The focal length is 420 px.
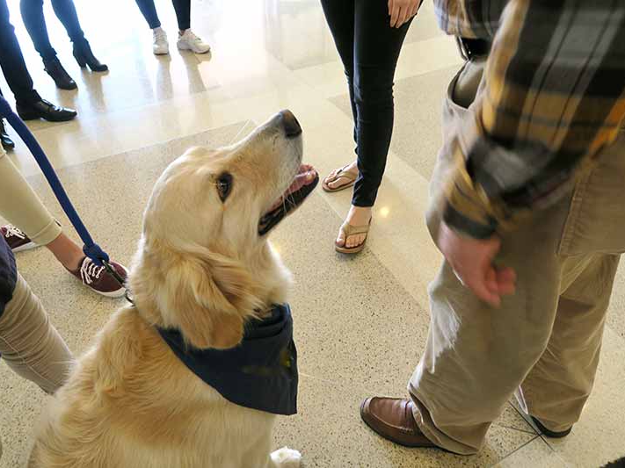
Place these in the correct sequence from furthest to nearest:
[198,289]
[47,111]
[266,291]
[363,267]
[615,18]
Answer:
[47,111]
[363,267]
[266,291]
[198,289]
[615,18]

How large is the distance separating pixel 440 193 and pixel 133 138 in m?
2.56

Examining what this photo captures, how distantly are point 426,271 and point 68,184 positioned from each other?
198 centimetres

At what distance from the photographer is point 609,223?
2.10ft

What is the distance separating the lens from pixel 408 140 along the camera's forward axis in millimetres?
2562

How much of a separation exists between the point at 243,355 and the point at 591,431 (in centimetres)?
113

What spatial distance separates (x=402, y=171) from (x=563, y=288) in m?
1.54

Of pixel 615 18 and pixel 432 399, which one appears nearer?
pixel 615 18

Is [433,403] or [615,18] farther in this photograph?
[433,403]

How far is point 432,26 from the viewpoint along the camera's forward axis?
3851 millimetres

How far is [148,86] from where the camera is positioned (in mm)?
3290

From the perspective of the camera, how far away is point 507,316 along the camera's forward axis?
32.1 inches

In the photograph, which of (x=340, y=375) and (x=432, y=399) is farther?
(x=340, y=375)

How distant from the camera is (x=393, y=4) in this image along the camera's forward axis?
4.27ft

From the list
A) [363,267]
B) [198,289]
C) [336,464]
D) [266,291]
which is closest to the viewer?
[198,289]

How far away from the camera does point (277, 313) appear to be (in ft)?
3.56

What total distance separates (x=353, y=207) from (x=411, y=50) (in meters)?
2.19

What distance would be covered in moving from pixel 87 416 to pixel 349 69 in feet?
5.10

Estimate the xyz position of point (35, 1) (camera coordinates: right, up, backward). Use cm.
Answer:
(-190, 160, -289)

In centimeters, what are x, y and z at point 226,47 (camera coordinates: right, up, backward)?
(-78, 167, -380)

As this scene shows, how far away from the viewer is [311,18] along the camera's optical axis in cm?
421

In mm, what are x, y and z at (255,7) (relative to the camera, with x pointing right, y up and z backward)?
(-616, 2437, -4552)

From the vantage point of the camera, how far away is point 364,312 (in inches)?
67.1
